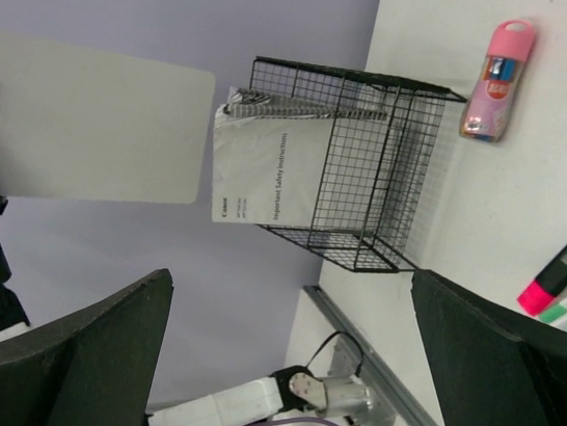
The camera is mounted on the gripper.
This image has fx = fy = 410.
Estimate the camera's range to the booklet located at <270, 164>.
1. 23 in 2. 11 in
1
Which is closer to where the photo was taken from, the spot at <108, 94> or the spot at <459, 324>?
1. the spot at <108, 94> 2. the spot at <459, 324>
2
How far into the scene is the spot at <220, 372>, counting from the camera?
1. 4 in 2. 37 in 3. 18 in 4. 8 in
2
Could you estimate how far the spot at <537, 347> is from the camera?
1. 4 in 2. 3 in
2
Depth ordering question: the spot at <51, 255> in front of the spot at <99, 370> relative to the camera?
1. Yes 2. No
2
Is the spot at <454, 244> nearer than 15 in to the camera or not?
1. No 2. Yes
1
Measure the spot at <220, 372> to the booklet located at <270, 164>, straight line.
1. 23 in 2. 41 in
1
